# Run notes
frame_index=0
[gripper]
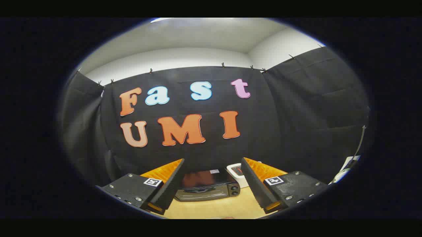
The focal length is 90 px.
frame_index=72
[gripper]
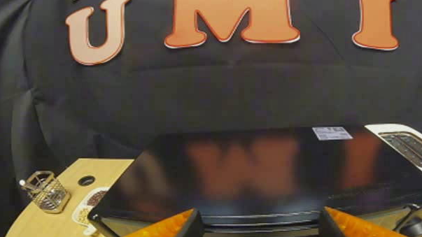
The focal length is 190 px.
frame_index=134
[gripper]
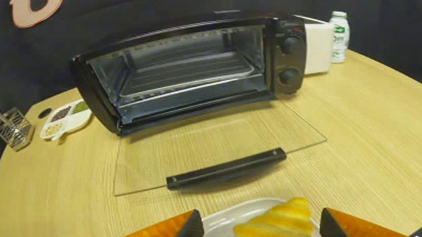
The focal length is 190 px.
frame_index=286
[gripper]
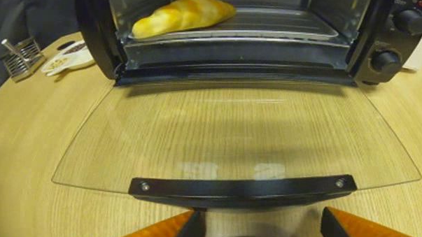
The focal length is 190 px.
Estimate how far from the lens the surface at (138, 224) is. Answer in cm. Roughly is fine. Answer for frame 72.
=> 15 cm
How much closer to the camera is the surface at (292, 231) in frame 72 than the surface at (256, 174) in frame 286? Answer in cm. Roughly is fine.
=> 4 cm
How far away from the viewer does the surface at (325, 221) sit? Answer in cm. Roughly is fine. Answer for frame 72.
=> 10 cm
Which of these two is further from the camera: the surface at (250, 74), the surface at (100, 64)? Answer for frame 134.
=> the surface at (250, 74)
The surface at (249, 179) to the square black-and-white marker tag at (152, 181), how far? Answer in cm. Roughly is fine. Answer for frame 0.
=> 12 cm
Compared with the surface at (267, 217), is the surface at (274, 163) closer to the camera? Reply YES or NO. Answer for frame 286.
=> NO
